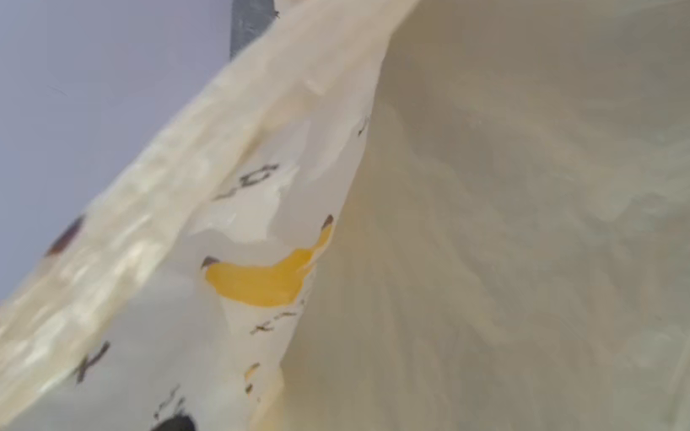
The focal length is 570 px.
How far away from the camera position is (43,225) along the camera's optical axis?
586 millimetres

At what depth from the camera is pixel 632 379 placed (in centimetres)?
22.2

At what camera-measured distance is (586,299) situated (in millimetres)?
236

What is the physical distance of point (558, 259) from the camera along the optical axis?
246 millimetres

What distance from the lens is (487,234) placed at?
0.283 meters

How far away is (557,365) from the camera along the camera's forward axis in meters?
0.254

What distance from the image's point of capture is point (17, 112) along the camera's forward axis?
55.1 cm

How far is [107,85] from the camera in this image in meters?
0.572

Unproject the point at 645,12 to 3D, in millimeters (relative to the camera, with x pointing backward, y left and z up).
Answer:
(-194, -116, 73)

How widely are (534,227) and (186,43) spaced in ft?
1.455

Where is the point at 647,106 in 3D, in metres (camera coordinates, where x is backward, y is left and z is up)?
(-0.199, -0.117, 0.039)

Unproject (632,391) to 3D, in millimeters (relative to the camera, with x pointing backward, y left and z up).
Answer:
(-222, -117, -66)

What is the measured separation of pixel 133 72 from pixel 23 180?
0.125 metres

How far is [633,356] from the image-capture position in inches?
8.64
